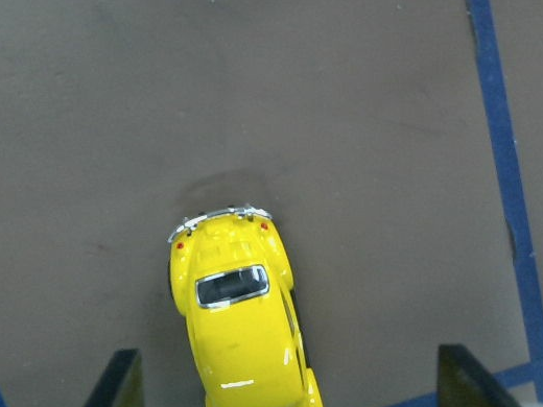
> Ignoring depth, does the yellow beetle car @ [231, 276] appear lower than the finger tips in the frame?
no
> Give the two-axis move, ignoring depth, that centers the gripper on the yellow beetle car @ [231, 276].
1.9 centimeters to the left and 2.3 centimeters up
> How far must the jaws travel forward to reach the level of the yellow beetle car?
1.5 centimeters
